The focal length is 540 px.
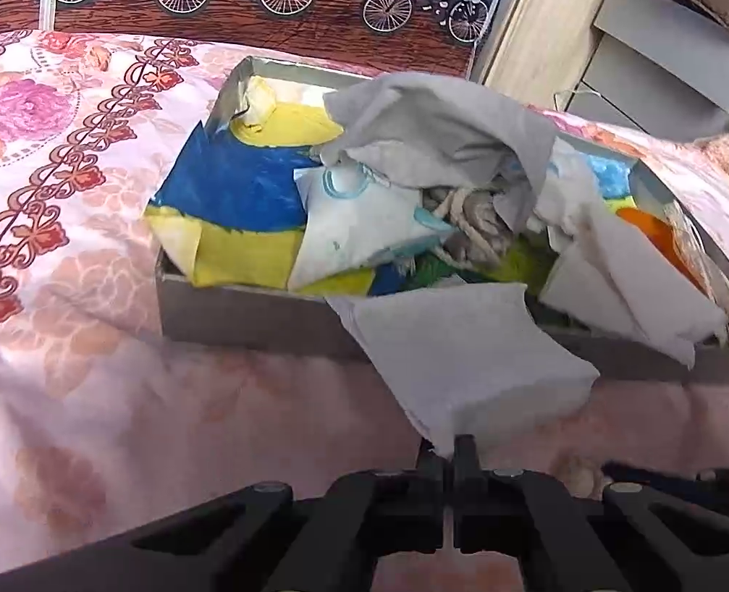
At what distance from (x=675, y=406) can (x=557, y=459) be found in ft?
0.300

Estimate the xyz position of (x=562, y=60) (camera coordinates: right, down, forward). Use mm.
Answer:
(408, -515, 1034)

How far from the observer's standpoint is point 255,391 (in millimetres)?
201

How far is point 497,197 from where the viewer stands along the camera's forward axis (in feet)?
0.861

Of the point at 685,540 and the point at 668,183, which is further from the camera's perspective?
the point at 668,183

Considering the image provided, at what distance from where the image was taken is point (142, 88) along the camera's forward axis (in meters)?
0.358

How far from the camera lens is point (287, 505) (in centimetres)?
9.0

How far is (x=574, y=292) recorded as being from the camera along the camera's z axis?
0.242 metres

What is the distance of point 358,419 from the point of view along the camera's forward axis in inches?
7.94

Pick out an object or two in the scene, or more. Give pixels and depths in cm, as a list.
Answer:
- bed (8, 328): 18.4 cm
- grey tray (239, 317): 20.0 cm
- grey cabinet (674, 53): 77.1 cm
- grey cloth (442, 125): 24.7 cm

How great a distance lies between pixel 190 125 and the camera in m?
0.333

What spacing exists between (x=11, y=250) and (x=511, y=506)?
24.0 centimetres

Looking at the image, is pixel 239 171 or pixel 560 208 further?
pixel 239 171

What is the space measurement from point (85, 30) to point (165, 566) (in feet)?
3.031

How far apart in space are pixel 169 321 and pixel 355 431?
0.083 meters

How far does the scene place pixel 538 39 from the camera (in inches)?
39.34

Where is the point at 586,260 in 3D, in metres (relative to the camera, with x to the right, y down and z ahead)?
(0.109, -0.019, 0.253)

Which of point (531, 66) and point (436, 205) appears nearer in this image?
point (436, 205)
